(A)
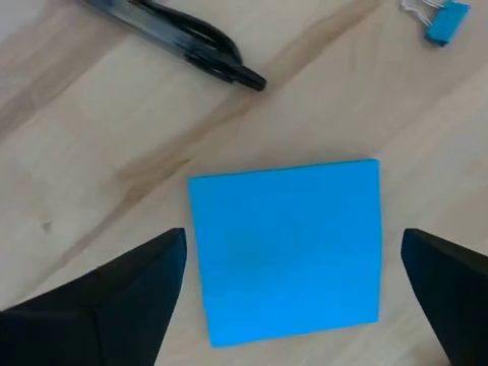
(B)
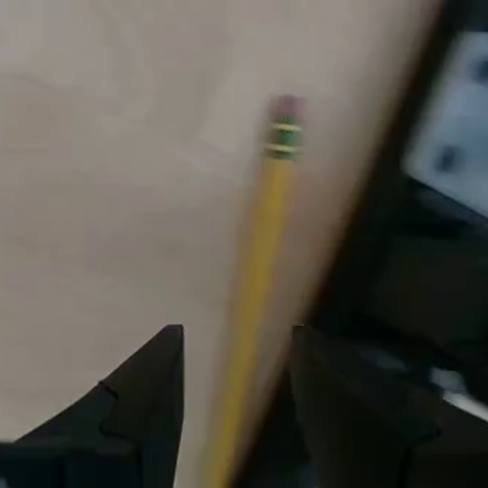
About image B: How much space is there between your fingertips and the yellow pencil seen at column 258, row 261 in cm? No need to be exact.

6

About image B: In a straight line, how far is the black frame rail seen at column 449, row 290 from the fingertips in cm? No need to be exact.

8

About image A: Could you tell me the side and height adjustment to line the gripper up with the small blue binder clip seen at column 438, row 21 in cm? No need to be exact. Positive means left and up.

-6, 7

